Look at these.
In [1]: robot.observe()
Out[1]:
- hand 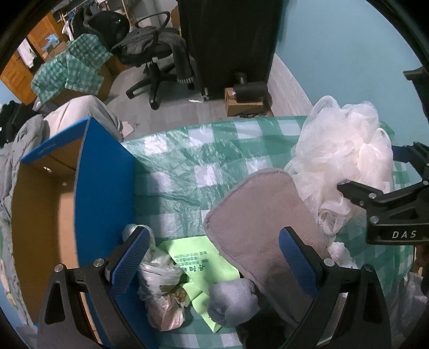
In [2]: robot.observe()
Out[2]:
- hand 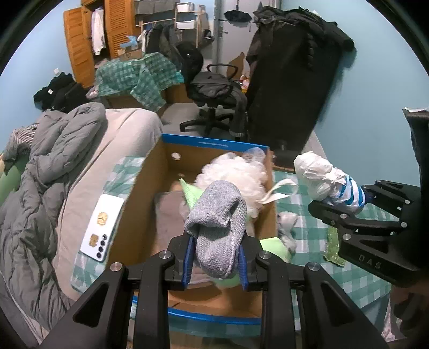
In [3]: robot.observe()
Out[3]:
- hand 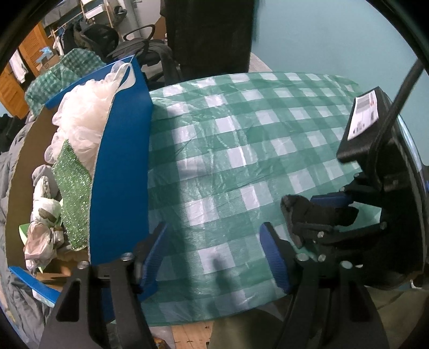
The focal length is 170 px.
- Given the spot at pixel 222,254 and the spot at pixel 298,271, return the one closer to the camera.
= spot at pixel 298,271
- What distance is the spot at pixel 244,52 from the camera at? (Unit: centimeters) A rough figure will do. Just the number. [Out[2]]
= 205
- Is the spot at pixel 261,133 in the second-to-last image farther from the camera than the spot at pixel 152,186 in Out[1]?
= Yes.
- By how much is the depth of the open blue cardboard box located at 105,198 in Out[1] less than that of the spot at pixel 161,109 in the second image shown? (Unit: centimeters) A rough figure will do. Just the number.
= 156
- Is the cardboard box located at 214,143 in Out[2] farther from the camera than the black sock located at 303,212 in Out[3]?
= Yes.
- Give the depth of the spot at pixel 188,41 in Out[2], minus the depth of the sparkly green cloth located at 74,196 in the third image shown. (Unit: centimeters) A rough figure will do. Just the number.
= 86
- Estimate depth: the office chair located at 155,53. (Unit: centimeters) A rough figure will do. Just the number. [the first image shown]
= 71
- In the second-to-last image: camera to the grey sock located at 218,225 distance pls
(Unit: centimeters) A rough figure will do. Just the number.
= 10
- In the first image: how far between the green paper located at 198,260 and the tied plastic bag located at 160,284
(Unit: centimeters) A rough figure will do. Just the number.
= 5
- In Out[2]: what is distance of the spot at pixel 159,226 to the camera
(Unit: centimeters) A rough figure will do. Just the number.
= 29
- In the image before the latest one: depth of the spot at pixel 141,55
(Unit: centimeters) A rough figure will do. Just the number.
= 111
